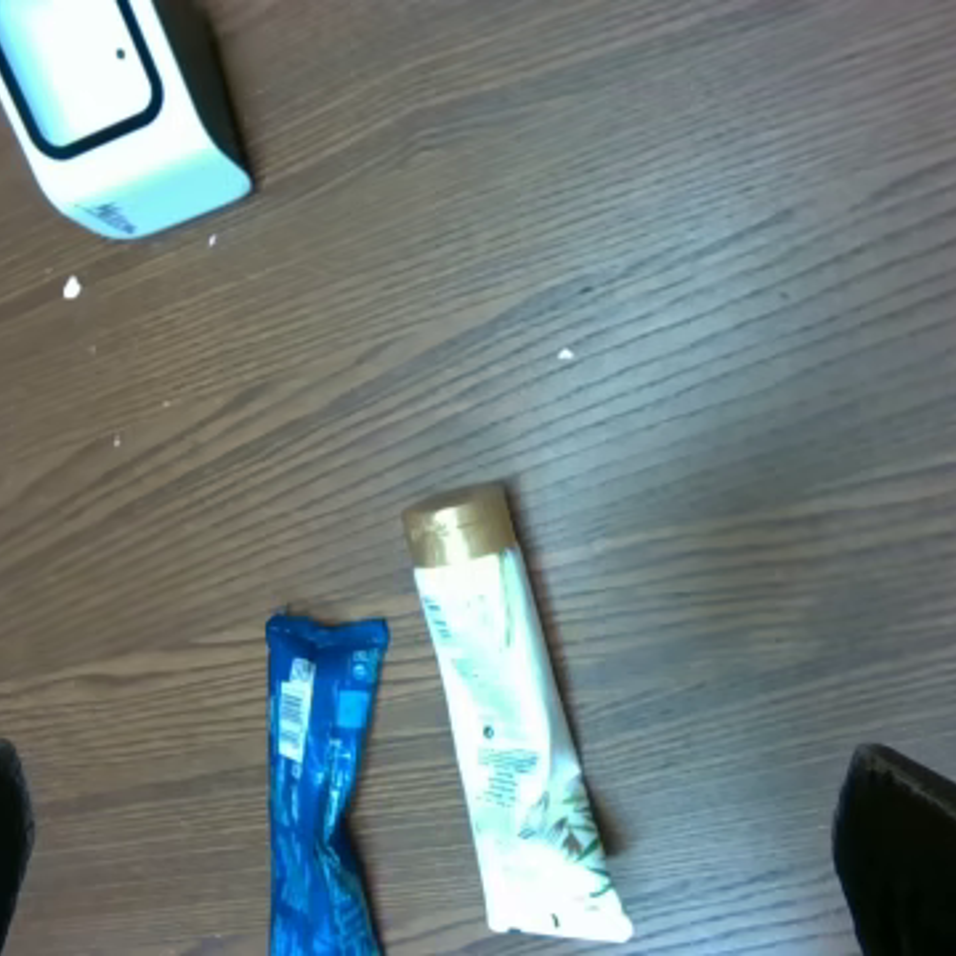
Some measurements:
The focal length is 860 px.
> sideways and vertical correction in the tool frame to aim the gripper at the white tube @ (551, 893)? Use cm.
Aligning the claw with the white tube @ (551, 893) in the end effector's frame takes 5.4 cm to the right and 25.9 cm down.
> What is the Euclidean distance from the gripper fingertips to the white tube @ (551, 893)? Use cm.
The white tube @ (551, 893) lies roughly 33.1 cm from the fingertips.
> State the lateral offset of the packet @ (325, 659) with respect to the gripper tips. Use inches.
The lateral move that lines the hand up with the packet @ (325, 659) is 2.1 in to the left.
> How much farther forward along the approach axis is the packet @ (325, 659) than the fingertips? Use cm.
For the fingertips to be even with the packet @ (325, 659), the arm must advance 28.3 cm.
